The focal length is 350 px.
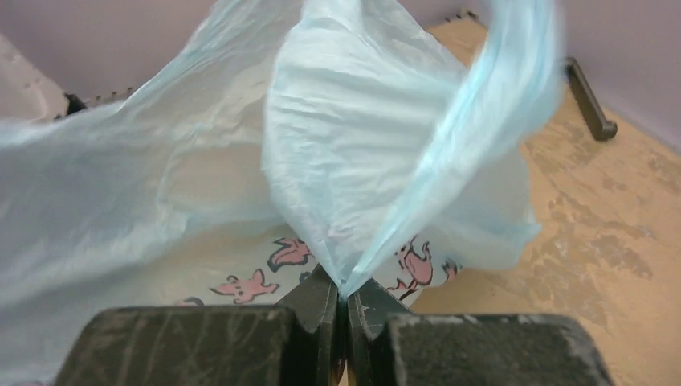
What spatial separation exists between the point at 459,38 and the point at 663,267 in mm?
540

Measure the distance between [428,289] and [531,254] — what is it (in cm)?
12.8

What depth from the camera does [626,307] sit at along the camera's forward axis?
0.351 metres

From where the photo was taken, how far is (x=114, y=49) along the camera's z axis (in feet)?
2.016

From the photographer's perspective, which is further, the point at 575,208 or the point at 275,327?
the point at 575,208

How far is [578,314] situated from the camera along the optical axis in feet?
1.148

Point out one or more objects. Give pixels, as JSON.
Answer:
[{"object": "blue film", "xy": [362, 161]}]

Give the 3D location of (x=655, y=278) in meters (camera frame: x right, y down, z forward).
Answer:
(0.328, 0.086, 0.367)

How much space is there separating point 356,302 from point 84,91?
0.776 m

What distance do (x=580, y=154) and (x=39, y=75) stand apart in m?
0.664

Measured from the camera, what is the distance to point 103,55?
613 mm

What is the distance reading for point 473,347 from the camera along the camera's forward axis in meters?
0.031

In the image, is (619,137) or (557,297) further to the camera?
(619,137)

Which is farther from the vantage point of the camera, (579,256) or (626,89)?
(626,89)

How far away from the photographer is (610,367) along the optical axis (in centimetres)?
31.8

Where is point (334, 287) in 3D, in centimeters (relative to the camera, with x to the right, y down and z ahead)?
(-0.4, 2.5, 9.8)

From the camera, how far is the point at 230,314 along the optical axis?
0.033 meters

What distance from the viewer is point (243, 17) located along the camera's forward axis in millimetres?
208
